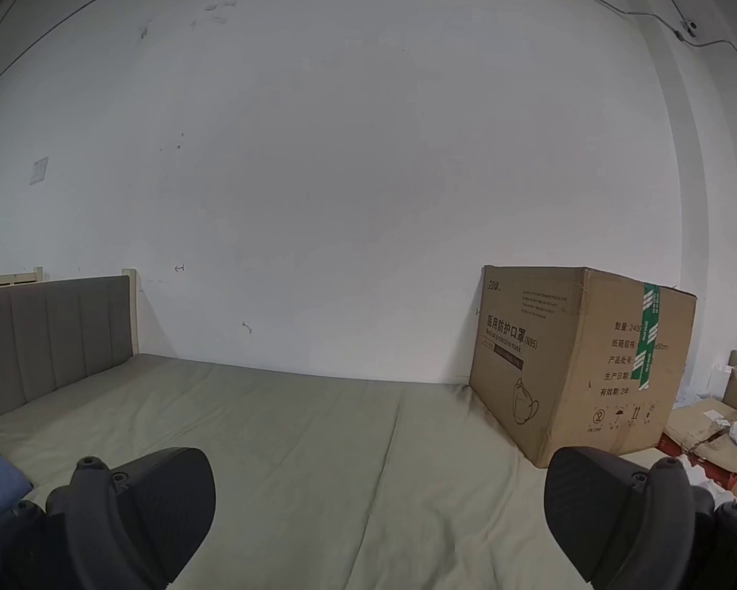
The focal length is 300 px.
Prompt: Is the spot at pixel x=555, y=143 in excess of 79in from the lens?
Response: Nope

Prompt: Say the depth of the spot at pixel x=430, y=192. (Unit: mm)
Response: 1095

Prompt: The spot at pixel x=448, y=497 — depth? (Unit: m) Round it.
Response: 0.48

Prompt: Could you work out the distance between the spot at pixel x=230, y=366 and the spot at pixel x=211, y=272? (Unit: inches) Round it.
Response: 15

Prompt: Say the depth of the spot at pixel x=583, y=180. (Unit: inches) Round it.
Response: 42

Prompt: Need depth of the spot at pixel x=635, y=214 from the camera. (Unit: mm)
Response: 1076

